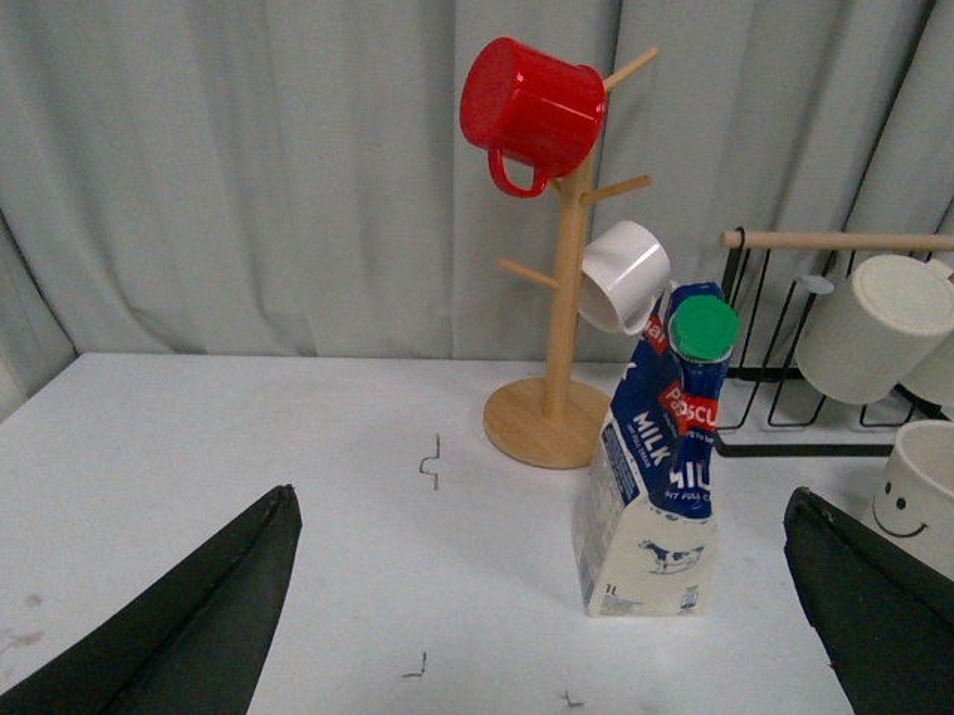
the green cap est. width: 3.0 centimetres.
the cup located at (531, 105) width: 9.0 centimetres.
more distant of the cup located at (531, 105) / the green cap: The cup.
